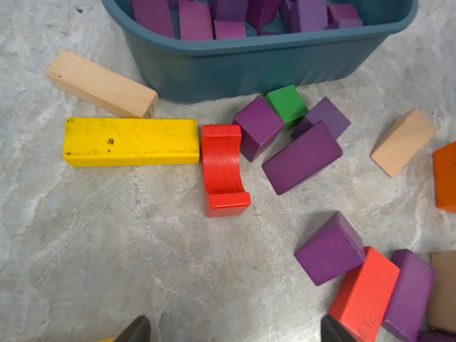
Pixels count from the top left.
Annotating this image, I draw a line starting at the yellow bar and ending at the gripper. Does it head left or right?
right
If x runs from the photo's left edge rightward, is the red arch's x minus the yellow bar's x negative?
no
